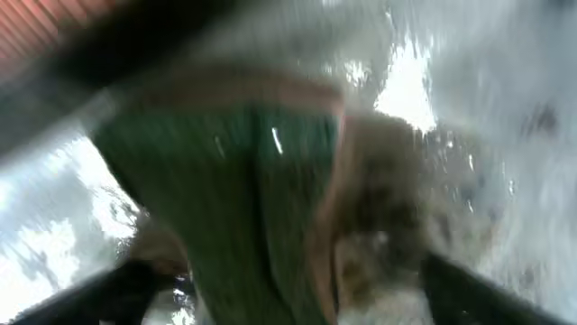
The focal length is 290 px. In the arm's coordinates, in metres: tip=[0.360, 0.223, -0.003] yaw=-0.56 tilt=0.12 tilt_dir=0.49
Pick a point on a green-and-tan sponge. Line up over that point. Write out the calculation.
Green-and-tan sponge: at (252, 199)
Going straight down, the gripper lands at: (286, 267)
Offset right in the picture ≈ -0.010 m
Offset up in the picture ≈ 0.027 m
Picture right, in the arm's axes = (cos(yaw), sin(yaw)) = (cos(-0.56), sin(-0.56)) = (0.847, -0.531)
Picture up, in the arm's axes = (-sin(yaw), cos(yaw)) = (0.531, 0.847)
Move = offset right × picture right + offset up × picture up = -0.010 × (0.847, -0.531) + 0.027 × (0.531, 0.847) = (0.006, 0.028) m
Target = tip + move = (0.360, 0.223) + (0.006, 0.028) = (0.366, 0.251) m
Distance to move = √(0.006² + 0.028²) = 0.029 m
Lined up before moving (within 0.02 m)? 0.029 ≥ 0.02, so no
